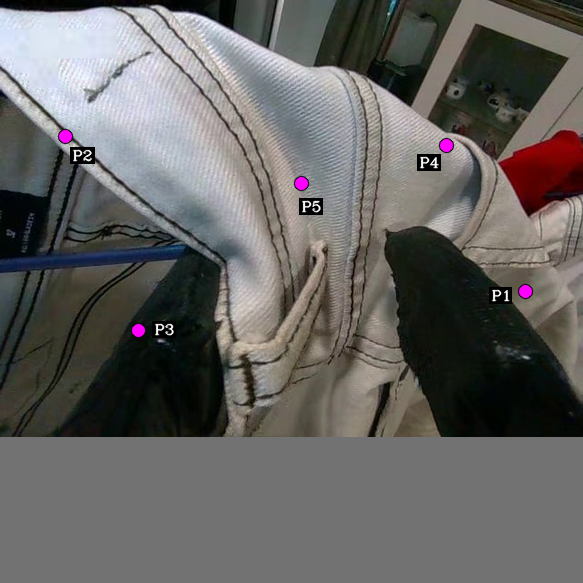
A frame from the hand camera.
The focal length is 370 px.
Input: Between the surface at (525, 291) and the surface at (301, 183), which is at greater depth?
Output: The surface at (525, 291).
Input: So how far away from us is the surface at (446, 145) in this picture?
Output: 10.6 cm.
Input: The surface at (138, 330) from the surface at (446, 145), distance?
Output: 9.3 cm.
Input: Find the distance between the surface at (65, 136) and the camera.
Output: 6.6 cm.
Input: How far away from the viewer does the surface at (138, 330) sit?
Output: 6.0 cm.
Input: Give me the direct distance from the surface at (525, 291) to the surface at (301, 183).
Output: 12.4 cm.
